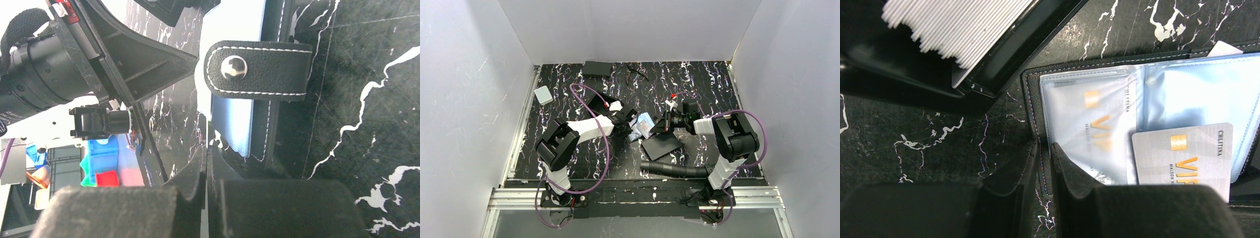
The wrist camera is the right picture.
* **the silver-grey credit card at <1181, 156> distance from fingertips (cm):** 9.4
